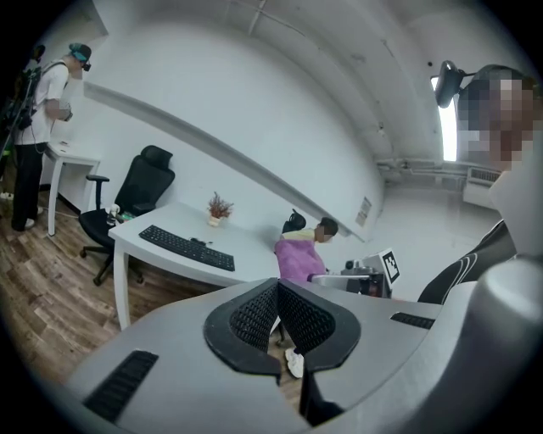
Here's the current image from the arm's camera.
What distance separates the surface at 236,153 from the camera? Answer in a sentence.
The distance between the lens and the surface at 236,153 is 129 cm.

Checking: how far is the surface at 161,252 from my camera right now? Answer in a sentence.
From the lens, the surface at 161,252 is about 39 cm away.

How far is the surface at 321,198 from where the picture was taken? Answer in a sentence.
The surface at 321,198 appears at a camera distance of 175 cm.

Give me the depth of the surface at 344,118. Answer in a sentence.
In camera coordinates, the surface at 344,118 has a depth of 166 cm.

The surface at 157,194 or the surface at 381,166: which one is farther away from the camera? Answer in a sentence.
Comparing the surface at 157,194 with the surface at 381,166, the object at greater depth is the surface at 381,166.

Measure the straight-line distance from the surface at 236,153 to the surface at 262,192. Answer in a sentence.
In the real scene, the surface at 236,153 and the surface at 262,192 are separated by 54 cm, point to point.

